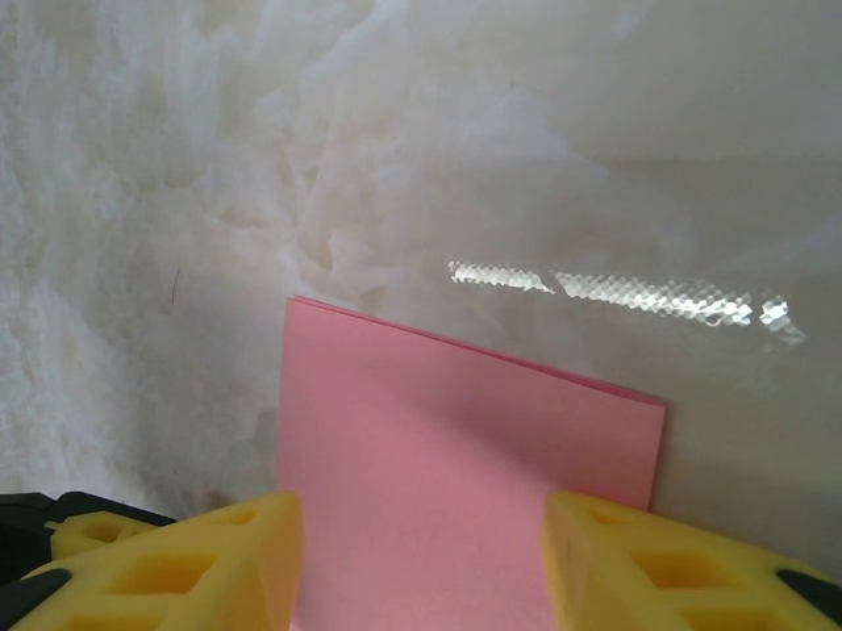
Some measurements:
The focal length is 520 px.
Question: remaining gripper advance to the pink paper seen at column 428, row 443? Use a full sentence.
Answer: For the fingertips to be even with the pink paper, the arm must advance 0.7 in.

